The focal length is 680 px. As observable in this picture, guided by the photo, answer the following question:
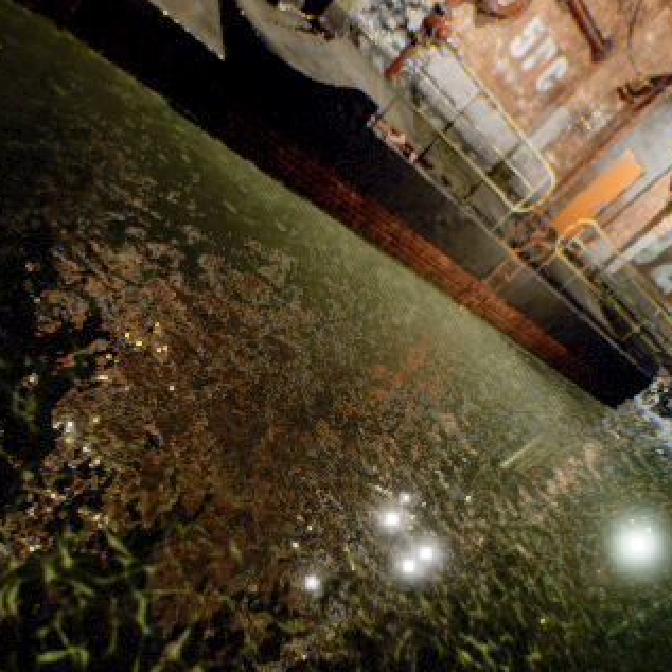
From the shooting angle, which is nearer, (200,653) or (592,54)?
(200,653)

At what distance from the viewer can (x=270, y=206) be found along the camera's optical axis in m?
9.48

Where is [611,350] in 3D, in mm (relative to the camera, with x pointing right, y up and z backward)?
(6379, -433, -15923)

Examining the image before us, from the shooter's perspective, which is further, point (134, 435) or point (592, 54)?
point (592, 54)

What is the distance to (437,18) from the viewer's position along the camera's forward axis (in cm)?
1100

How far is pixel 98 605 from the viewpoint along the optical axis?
7.38 meters

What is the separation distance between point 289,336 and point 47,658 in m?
6.25

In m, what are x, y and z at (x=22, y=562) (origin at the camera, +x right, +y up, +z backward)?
(-3.43, -2.49, -7.08)

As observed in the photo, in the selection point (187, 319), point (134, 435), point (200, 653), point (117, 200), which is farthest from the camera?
point (187, 319)

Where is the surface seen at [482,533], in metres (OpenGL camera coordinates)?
(3.59, -4.90, -16.20)

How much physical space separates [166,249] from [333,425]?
5.35 metres

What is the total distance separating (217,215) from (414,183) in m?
2.88

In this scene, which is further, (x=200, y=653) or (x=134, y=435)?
(x=134, y=435)

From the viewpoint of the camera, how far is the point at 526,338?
1426cm

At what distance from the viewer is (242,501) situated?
10280 mm

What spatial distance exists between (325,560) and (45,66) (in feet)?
26.1

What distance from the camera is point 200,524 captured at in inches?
368

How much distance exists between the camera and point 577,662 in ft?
51.1

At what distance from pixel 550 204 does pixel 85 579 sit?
38.8ft

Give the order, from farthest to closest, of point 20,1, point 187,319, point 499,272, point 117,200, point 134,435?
point 499,272 > point 187,319 > point 134,435 > point 117,200 > point 20,1

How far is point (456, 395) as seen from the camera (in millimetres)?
14783

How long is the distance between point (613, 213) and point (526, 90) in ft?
15.3

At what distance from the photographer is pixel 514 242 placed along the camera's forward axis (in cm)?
1332
